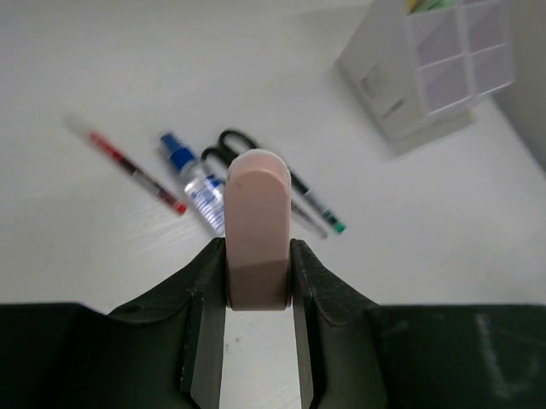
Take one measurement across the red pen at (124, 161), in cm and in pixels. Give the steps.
Physical size ≈ 14.3 cm
Edge pixels: (67, 116), (185, 210)
Apparent size = √((185 − 67)² + (210 − 116)²) = 151 px
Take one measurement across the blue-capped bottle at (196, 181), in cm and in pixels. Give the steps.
Physical size ≈ 3.2 cm
Edge pixels: (184, 192), (209, 170)
Apparent size = √((209 − 184)² + (192 − 170)²) = 33 px
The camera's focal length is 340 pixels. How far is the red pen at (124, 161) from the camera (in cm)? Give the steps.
Distance = focal length × physical size / apparent size = 340 × 14.3 / 151 = 32.2 cm
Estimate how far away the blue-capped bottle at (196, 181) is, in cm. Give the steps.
Distance = focal length × physical size / apparent size = 340 × 3.2 / 33 = 33.0 cm
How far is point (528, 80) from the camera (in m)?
0.560
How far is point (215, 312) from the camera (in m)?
0.070
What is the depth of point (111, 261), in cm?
28.6
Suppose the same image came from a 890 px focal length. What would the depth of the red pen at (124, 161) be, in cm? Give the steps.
Distance = focal length × physical size / apparent size = 890 × 14.3 / 151 = 84.3 cm
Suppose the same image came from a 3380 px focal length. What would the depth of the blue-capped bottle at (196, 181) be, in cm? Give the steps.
Distance = focal length × physical size / apparent size = 3380 × 3.2 / 33 = 327.8 cm
